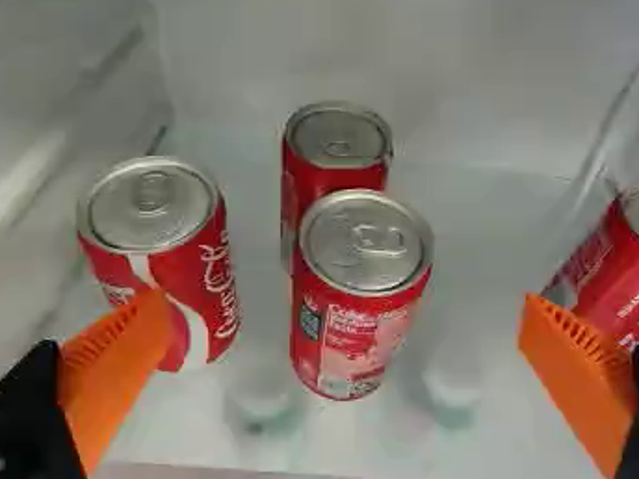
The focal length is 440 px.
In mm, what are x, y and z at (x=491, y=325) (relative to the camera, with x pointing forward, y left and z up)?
(280, -110, -55)

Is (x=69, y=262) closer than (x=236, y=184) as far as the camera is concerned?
Yes

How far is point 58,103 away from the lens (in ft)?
0.764

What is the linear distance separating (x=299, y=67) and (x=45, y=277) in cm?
22.1

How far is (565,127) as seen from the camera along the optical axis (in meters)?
0.347

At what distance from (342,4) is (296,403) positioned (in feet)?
0.864

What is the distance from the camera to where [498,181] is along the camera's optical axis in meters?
0.368

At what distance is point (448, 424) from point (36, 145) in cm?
25.5

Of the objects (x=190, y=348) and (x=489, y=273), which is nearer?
(x=190, y=348)

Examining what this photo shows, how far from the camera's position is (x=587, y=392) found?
13.3cm

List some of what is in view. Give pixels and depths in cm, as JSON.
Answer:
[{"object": "back can", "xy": [337, 138], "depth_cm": 21.7}, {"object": "shelf", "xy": [482, 214], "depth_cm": 34.2}]

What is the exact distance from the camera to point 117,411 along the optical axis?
14.9cm

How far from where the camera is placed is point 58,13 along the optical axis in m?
0.222

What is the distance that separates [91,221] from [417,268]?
125mm

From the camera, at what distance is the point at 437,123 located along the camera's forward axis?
359 mm

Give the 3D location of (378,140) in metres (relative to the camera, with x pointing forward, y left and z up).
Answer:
(0.218, -0.030, 0.050)

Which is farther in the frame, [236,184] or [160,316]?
[236,184]

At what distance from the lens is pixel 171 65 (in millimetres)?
343
